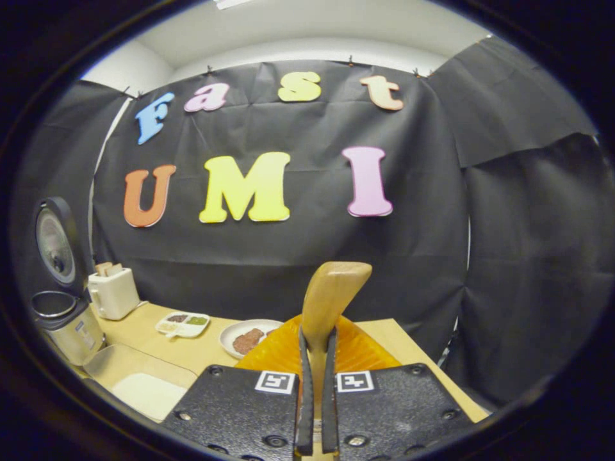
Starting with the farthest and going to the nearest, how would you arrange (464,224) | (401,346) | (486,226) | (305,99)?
(305,99) > (464,224) > (486,226) > (401,346)

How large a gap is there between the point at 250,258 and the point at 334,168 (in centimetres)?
46.0

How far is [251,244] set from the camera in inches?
26.87

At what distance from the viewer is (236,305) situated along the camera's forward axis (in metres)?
0.67

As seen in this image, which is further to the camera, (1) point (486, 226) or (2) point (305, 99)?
(2) point (305, 99)

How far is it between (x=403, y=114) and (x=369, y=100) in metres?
0.16

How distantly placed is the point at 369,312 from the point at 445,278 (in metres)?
0.35

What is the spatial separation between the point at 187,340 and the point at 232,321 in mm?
175

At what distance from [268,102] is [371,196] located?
63.4cm

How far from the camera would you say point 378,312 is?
2.230 feet

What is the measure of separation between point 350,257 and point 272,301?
0.32 m

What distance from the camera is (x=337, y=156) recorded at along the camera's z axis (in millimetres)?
694

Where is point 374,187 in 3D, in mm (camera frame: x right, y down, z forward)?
(227, -168, 659)

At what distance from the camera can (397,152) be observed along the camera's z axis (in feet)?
2.19

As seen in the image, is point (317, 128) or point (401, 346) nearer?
point (401, 346)

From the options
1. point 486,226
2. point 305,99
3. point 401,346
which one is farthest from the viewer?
point 305,99

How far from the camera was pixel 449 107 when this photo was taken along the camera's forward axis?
23.71 inches

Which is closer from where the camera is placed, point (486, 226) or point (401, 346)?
point (401, 346)

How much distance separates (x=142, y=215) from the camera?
2.141 ft

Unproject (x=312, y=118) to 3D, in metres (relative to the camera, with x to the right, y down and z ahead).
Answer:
(0.016, -0.512, 0.712)

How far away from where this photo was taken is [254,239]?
685 millimetres

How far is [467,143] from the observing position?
0.57m

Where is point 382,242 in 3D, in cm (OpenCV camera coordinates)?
(25.9, 4.9, 67.8)
